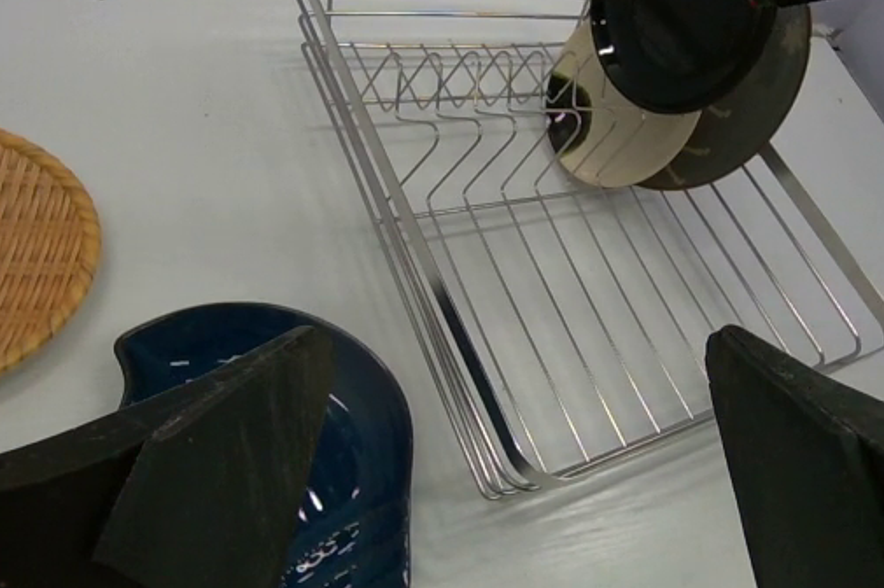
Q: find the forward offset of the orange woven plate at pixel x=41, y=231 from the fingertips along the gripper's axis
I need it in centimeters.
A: 17.2
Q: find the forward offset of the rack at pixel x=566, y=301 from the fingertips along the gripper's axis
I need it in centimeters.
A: 21.6
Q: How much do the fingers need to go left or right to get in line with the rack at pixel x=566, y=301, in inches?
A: 0.8 right
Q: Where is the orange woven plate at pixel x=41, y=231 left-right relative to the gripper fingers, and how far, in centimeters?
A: 27.6 left
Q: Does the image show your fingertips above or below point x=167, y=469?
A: above
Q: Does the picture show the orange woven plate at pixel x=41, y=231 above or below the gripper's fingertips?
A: above
